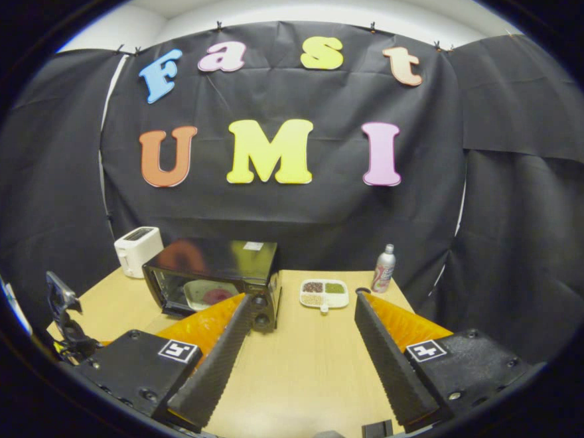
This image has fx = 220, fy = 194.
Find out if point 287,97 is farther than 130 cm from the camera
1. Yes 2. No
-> 2
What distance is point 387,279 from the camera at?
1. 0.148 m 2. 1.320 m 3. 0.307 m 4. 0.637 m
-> 4
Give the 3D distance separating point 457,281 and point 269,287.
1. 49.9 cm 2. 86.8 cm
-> 2
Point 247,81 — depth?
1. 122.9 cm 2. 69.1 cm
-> 2
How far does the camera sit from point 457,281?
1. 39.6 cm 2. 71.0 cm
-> 2
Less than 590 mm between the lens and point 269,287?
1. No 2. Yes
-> 2
